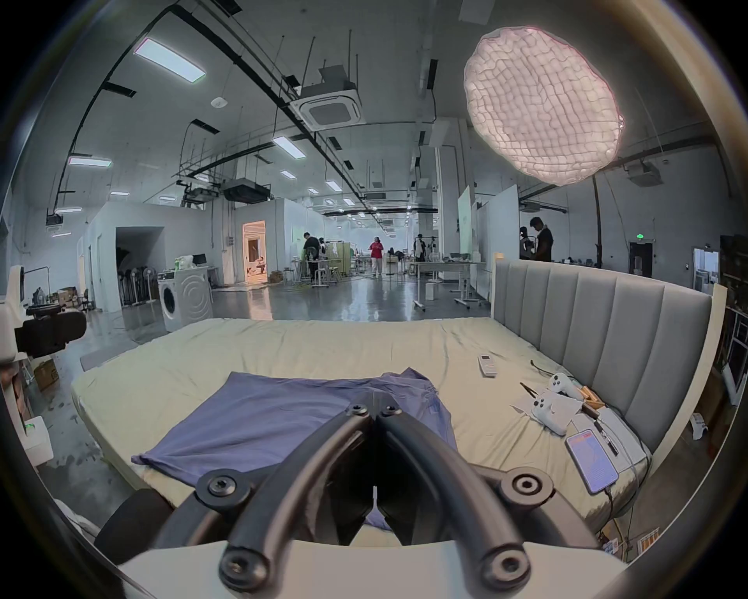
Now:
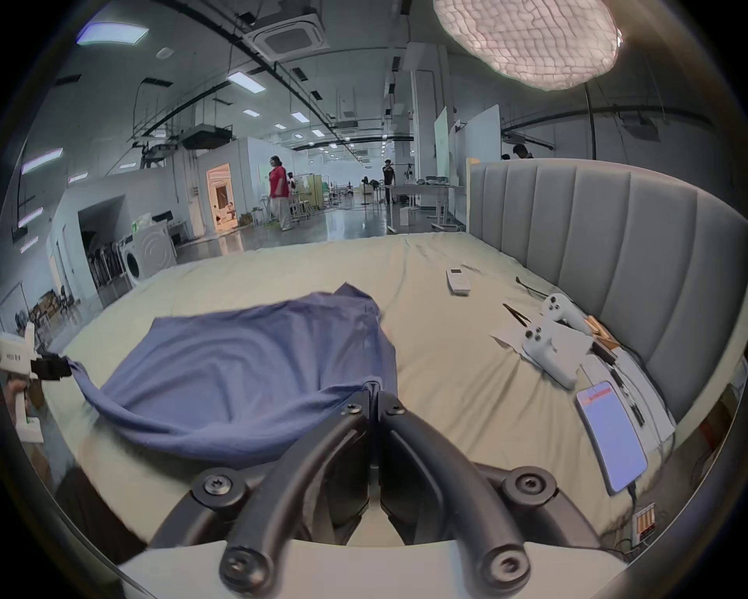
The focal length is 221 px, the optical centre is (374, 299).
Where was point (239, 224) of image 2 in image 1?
[268, 281]
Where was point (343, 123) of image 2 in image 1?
[372, 194]
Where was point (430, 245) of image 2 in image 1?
[463, 331]
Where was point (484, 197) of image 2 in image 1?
[506, 289]
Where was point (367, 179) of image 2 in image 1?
[393, 250]
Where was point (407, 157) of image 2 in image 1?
[430, 230]
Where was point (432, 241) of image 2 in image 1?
[464, 326]
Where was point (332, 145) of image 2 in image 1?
[360, 214]
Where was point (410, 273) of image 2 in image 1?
[450, 359]
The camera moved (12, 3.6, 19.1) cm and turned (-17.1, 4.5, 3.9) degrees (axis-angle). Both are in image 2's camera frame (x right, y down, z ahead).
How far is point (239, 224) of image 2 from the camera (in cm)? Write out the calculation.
Same point in image 1: (268, 281)
Lens distortion: too large to triangulate
Depth ≈ 601.2 cm
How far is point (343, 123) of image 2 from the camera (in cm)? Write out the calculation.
Same point in image 1: (372, 194)
Lens distortion: too large to triangulate
Depth ≈ 581.9 cm
